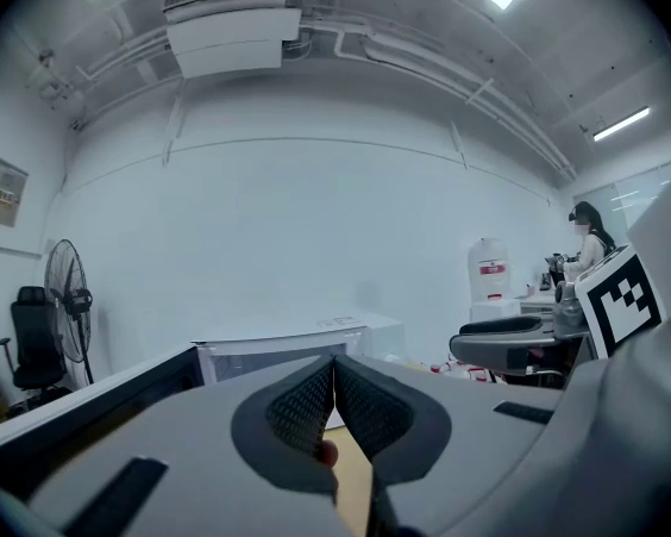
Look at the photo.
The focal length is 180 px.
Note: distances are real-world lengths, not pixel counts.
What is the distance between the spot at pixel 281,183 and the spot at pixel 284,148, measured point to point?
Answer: around 29.7 cm
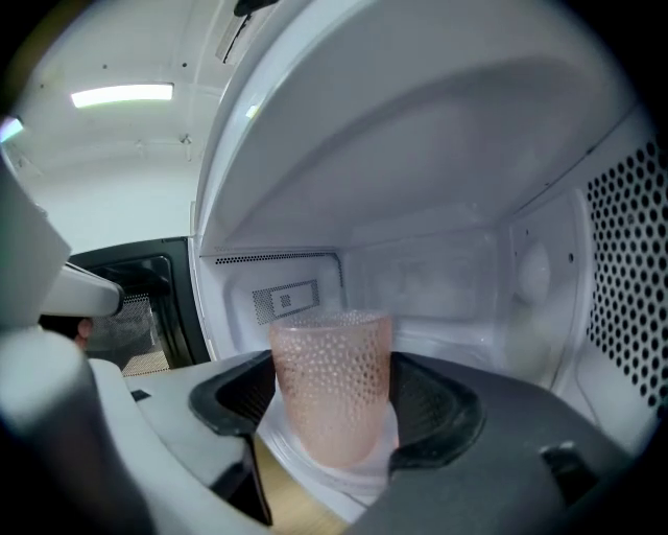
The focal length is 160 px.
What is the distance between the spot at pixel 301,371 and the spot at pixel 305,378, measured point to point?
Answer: around 0.4 cm
